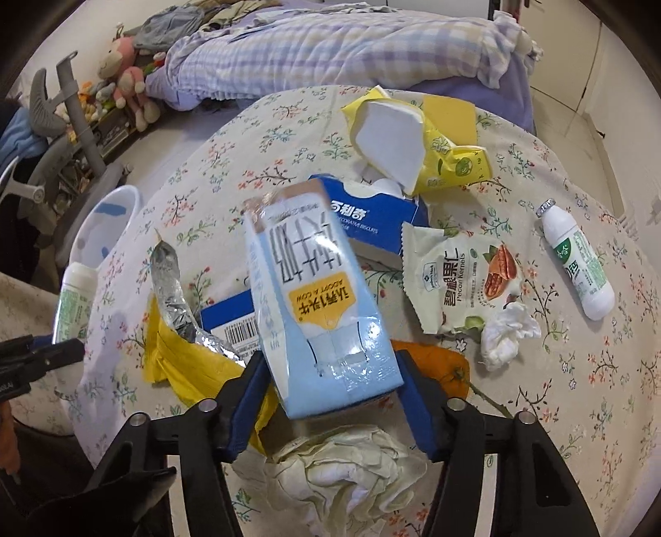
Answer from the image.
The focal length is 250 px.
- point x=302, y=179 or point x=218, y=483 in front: point x=218, y=483
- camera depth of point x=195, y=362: 12.8 centimeters
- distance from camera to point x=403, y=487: 9.6 centimeters
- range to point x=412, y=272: 15.5 centimeters
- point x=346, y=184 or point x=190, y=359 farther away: point x=346, y=184
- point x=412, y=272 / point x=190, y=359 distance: 14.5 centimeters
